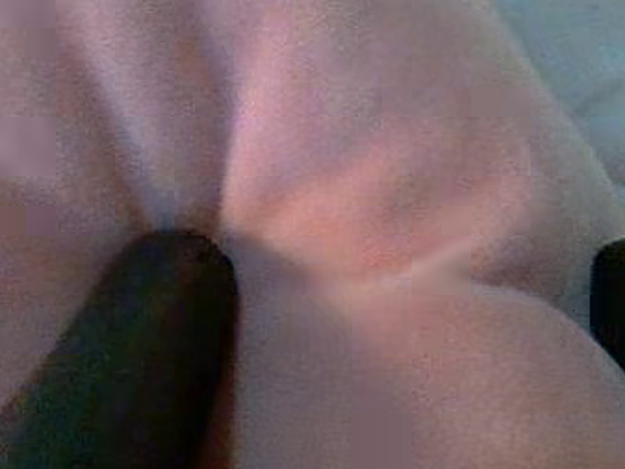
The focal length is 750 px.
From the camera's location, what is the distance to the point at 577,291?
0.317 ft

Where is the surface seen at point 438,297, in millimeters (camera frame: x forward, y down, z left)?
(85, 7, -14)

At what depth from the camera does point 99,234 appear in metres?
0.092

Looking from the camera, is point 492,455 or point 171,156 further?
point 171,156

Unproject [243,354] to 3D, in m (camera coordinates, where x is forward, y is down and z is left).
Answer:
(0.092, 0.014, 0.008)

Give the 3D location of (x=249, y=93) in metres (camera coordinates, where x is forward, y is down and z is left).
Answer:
(0.091, -0.017, 0.008)

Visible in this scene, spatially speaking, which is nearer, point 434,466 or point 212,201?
point 434,466

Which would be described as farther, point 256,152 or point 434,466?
point 256,152

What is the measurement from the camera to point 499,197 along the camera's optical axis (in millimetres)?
91

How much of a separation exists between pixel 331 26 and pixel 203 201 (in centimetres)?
2.7

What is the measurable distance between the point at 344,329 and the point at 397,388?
11mm

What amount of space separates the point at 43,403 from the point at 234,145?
3.9 cm

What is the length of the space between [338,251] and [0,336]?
0.039 m

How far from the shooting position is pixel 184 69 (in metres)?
0.091

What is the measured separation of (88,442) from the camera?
64 mm

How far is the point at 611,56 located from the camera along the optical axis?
11.8 cm

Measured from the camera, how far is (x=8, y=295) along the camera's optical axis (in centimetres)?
8.7

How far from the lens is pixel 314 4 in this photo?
89 mm

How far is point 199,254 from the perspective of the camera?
0.092m
